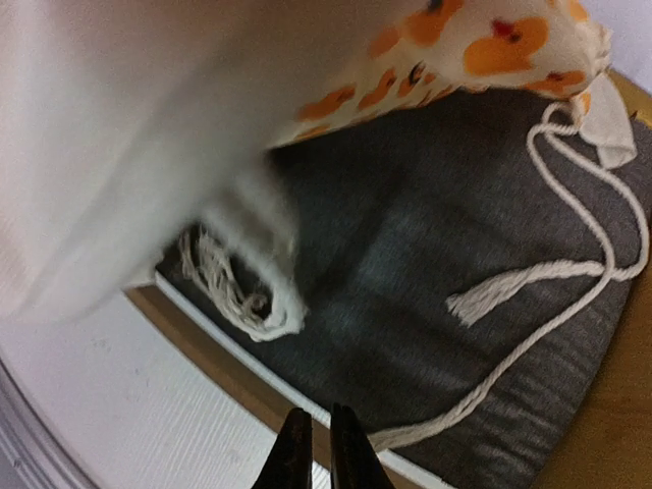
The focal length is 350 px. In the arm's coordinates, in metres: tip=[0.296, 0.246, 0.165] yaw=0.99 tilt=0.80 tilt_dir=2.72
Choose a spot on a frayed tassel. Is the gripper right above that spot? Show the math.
Frayed tassel: at (229, 290)
Going straight down, the gripper lands at: (349, 390)
Error right in the picture: about -0.079 m
Error up in the picture: about 0.064 m
Picture right, in the arm's axes = (cos(yaw), sin(yaw)) = (cos(0.99), sin(0.99)) = (0.549, 0.836)
Picture up, in the arm's axes = (-sin(yaw), cos(yaw)) = (-0.836, 0.549)
Move = error right * picture right + error up * picture up = -0.079 * (0.549, 0.836) + 0.064 * (-0.836, 0.549) = (-0.097, -0.031) m
Goal = tip + move = (0.296, 0.246) + (-0.097, -0.031) = (0.199, 0.215) m
Distance to move = sqrt((-0.097)^2 + (-0.031)^2) = 0.102 m
Lined up (within 0.02 m)? 0.102 >= 0.02, so no
